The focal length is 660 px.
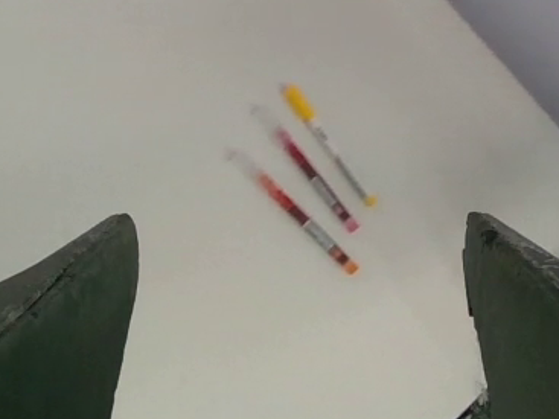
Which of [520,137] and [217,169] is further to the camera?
[520,137]

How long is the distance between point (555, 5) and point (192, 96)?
0.521 metres

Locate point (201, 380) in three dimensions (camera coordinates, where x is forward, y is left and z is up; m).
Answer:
(0.456, 0.052, -0.114)

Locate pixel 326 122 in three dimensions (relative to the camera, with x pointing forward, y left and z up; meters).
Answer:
(0.638, -0.047, 0.086)

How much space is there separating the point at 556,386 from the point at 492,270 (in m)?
0.033

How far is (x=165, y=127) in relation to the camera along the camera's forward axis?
55.3 cm

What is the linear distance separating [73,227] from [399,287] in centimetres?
27.3

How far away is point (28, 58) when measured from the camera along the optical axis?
533 millimetres

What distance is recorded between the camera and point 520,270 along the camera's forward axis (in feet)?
0.355

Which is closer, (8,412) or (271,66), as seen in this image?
(8,412)

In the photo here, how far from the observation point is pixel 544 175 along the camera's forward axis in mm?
745

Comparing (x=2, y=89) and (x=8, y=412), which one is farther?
(x=2, y=89)

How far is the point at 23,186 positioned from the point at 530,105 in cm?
61.8

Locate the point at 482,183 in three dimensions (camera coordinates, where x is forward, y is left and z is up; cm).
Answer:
(69.0, -21.7, 2.8)

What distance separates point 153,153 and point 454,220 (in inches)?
11.82

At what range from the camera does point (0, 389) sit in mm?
85

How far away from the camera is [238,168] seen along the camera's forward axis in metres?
0.563

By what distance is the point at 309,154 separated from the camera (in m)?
0.606

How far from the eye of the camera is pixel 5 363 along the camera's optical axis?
0.086 metres

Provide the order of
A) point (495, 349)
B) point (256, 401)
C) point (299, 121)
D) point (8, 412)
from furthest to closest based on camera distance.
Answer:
point (299, 121), point (256, 401), point (495, 349), point (8, 412)

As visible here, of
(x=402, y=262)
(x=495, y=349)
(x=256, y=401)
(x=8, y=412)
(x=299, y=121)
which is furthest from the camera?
(x=299, y=121)

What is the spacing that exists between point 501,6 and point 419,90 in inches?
9.75

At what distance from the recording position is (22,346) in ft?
0.296
